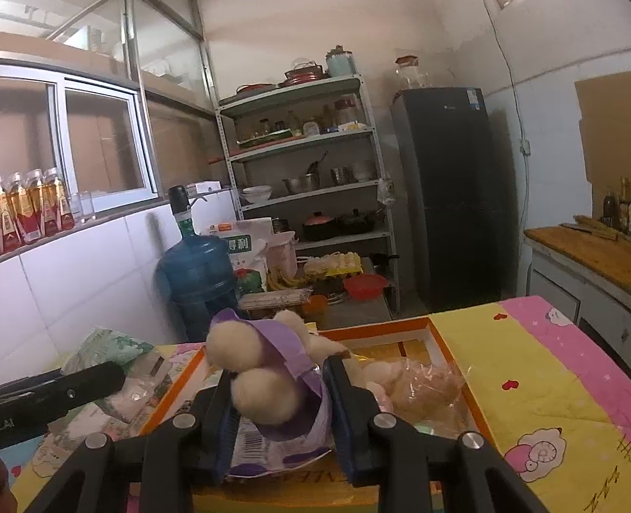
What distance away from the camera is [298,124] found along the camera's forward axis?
2.092m

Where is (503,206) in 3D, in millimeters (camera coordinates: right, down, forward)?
(1252, -360, 1674)

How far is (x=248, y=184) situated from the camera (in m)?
2.252

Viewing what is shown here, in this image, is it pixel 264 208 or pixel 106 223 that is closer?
pixel 106 223

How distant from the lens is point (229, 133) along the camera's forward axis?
2030 millimetres

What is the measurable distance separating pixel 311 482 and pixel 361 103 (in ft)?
7.600

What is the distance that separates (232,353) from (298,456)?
0.484 feet

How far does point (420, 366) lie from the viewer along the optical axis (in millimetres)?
224

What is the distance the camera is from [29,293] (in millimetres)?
439

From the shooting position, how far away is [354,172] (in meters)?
2.120

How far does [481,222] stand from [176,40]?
2467 mm

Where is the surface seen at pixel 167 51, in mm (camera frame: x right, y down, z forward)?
(-940, -1437, 1492)

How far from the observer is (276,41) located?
194.2 centimetres

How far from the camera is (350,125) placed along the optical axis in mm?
1870

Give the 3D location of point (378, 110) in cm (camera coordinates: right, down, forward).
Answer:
(49.5, -111.9, 205.7)

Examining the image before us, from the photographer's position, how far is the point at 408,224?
221.4 cm

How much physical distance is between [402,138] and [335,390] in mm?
2060

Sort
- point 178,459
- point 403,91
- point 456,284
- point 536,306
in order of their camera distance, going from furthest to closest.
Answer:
point 456,284 → point 403,91 → point 536,306 → point 178,459

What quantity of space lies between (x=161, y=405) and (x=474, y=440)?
0.295 meters

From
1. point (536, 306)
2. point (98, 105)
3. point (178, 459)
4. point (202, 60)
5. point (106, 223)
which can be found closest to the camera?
point (178, 459)

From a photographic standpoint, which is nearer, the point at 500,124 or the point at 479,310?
the point at 479,310

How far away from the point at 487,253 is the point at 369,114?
117.3 cm

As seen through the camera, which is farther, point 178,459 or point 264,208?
point 264,208
